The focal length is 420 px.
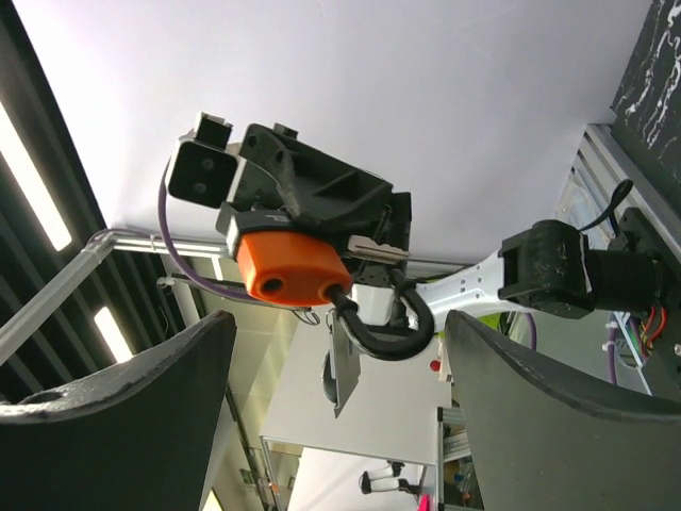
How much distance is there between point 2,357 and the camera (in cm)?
65.9

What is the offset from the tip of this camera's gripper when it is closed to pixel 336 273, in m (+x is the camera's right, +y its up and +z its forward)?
(-0.001, 0.014, 0.015)

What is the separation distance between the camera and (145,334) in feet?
9.843

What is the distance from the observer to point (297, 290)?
0.161 metres

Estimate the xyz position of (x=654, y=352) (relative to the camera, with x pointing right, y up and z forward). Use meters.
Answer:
(0.306, -0.092, 0.406)

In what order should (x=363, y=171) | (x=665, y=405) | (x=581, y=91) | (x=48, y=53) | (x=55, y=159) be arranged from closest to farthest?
(x=665, y=405), (x=363, y=171), (x=581, y=91), (x=48, y=53), (x=55, y=159)

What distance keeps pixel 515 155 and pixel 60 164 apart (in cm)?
223.9

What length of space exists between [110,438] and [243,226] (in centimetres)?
11.0

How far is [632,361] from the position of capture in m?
0.450

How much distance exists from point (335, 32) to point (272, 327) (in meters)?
3.004

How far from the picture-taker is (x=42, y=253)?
2.062 metres

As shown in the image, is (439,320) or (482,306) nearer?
(482,306)

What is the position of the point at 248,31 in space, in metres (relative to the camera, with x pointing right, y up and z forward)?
(-0.143, 0.340, 0.614)

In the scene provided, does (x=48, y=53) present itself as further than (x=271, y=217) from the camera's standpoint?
Yes

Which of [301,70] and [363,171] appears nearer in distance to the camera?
[363,171]

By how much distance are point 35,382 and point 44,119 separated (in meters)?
1.344

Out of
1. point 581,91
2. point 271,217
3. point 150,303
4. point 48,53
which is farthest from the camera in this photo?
point 150,303

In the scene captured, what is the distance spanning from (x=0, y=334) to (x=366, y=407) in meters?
1.931

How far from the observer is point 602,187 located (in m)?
0.559

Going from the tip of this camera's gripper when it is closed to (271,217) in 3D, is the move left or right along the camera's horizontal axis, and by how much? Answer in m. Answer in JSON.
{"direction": "left", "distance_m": 0.029}

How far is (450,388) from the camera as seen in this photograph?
2.409 meters

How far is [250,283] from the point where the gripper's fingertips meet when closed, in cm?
3.5

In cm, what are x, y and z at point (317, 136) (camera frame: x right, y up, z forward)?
(-4.6, 20.9, 70.8)

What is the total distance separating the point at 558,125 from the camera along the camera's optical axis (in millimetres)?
633

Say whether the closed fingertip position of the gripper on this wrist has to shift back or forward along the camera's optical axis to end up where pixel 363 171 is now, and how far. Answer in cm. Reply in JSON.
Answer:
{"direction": "forward", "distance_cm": 9.0}

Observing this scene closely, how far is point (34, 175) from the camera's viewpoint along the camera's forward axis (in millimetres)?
1879

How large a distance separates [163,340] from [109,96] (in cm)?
284.9
